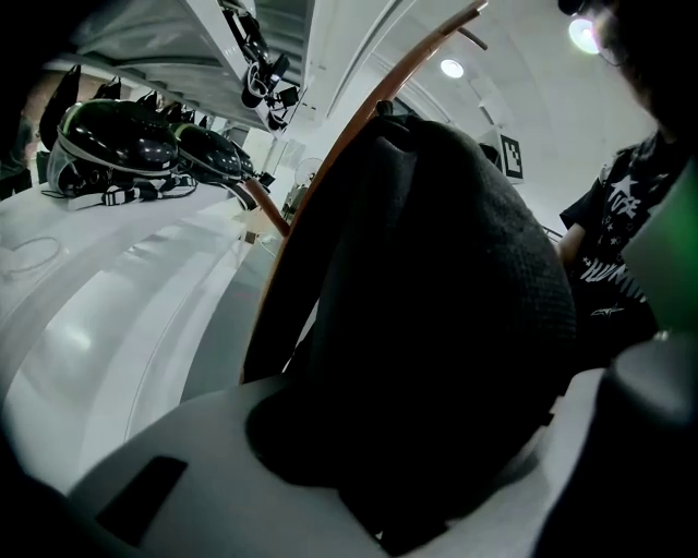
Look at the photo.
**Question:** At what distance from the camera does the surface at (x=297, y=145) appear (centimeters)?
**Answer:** 346.2 cm

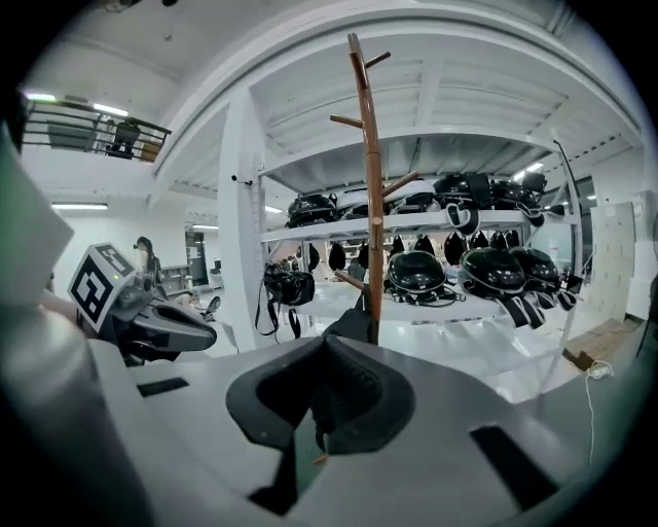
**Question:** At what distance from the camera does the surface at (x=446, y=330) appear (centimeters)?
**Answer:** 100.0 cm

